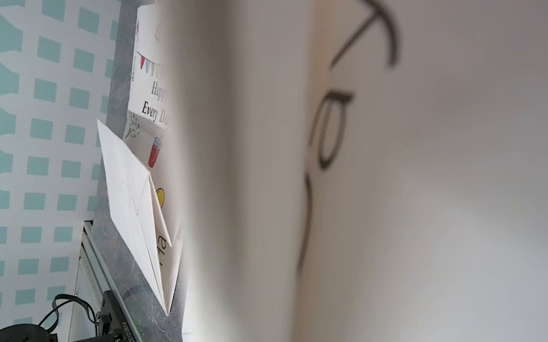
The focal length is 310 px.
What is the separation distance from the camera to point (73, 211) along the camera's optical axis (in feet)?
1.82

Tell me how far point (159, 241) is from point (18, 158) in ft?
1.32

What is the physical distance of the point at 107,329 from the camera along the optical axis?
0.38 m

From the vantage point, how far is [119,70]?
1.535 ft

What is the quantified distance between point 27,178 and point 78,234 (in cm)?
13.1

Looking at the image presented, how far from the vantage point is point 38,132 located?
19.49 inches

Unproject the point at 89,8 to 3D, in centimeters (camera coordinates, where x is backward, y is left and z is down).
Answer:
(-51.0, 30.8, -25.1)

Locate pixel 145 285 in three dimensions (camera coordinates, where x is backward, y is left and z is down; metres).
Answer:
(-0.326, 0.146, 0.122)

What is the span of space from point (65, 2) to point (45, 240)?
1.262 ft

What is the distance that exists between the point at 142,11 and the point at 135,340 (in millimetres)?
366

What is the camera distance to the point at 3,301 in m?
0.51

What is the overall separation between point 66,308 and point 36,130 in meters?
0.34

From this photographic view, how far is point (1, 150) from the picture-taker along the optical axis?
46.7 cm

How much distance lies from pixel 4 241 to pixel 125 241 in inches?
12.11

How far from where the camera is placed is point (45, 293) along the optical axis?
55.0cm

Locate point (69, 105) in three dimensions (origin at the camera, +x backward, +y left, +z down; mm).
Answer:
(-518, 358, -106)

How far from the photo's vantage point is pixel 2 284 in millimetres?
500

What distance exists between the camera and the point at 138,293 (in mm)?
338
